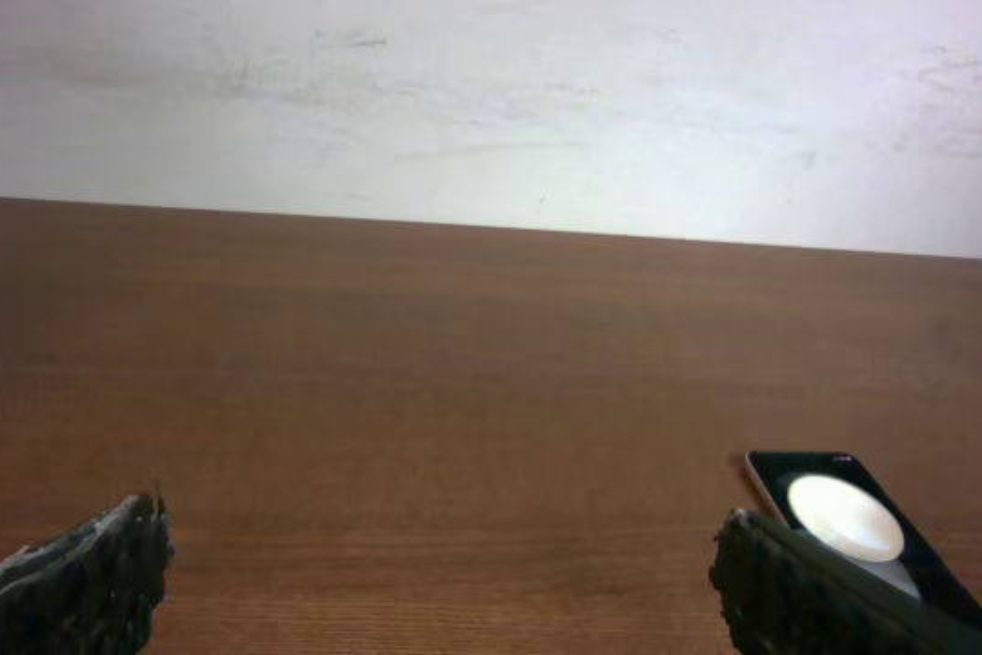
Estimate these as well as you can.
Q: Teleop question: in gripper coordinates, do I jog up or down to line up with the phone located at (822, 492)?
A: Down
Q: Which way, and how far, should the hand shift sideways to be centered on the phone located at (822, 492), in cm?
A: Right: 20.8 centimeters
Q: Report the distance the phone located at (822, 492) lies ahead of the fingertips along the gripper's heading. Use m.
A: About 0.186 meters
